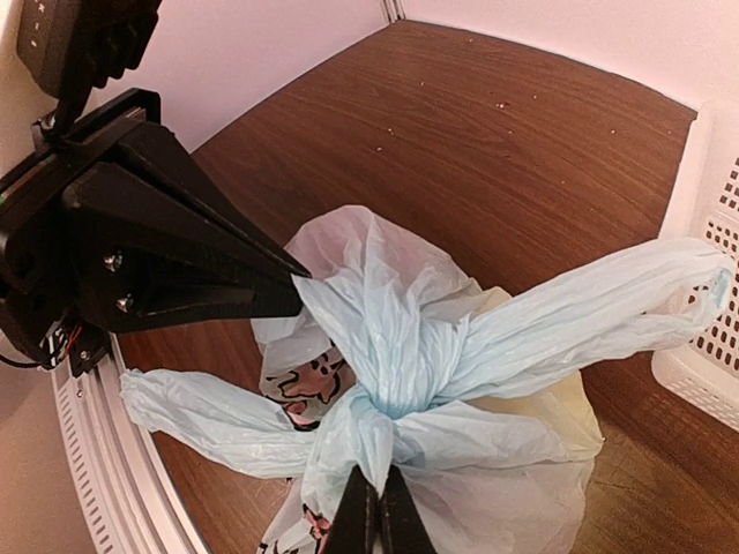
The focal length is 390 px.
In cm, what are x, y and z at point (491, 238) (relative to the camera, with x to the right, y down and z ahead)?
(10.1, -3.2, 33.1)

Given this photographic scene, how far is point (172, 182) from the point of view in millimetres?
105

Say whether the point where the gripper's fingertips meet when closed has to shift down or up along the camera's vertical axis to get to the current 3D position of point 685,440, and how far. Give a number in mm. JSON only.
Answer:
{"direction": "down", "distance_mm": 61}

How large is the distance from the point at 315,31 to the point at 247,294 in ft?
2.29

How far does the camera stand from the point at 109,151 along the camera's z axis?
9.8 cm

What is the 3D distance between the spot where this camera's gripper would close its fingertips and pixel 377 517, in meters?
0.02

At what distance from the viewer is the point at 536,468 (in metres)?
0.11

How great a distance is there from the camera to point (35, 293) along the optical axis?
0.285 feet

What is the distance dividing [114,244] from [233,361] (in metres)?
0.25

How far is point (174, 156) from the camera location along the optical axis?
0.363ft

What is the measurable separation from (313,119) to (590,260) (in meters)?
0.40

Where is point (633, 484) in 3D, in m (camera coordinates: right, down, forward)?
(0.171, 0.139, 0.195)

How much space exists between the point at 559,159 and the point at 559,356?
1.053 feet

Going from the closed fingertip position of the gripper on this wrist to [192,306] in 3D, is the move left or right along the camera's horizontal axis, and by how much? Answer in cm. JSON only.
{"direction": "left", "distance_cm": 6.4}

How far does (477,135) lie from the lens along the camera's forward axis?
41.1 centimetres

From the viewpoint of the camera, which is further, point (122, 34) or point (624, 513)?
point (624, 513)

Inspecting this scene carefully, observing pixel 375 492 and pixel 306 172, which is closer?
pixel 375 492

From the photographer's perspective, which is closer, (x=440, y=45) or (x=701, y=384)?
(x=701, y=384)

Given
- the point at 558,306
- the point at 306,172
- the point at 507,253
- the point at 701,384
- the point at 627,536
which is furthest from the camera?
the point at 306,172

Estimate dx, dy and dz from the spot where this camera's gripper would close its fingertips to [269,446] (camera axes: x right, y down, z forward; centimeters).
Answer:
(-3.4, -0.2, 1.8)

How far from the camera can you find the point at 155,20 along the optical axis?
0.08m

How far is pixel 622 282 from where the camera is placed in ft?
0.34

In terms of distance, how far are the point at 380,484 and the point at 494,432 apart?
39 mm

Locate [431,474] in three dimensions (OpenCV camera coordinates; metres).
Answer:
(0.015, 0.054, 0.096)

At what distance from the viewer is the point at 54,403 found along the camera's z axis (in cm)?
35.4

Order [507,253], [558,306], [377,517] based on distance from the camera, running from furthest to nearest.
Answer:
1. [507,253]
2. [558,306]
3. [377,517]

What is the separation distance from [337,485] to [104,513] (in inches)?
13.90
